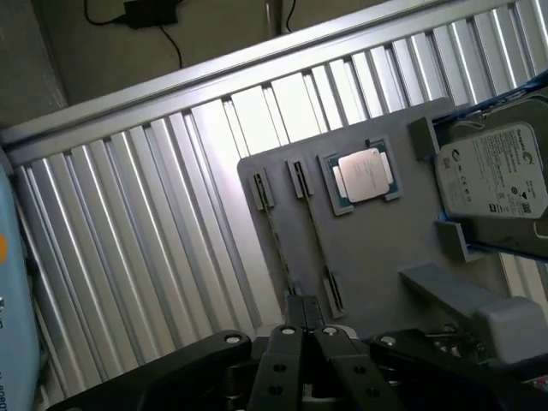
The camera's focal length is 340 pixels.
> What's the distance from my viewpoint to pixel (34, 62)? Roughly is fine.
108 cm
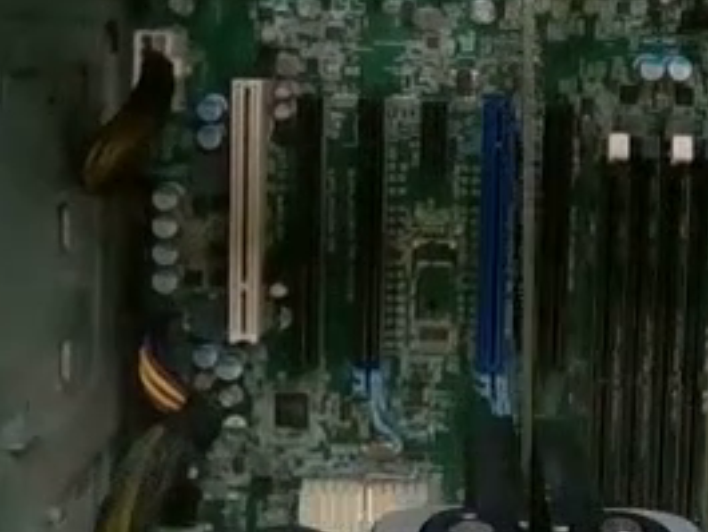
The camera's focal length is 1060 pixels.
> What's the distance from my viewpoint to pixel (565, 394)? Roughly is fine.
36 cm
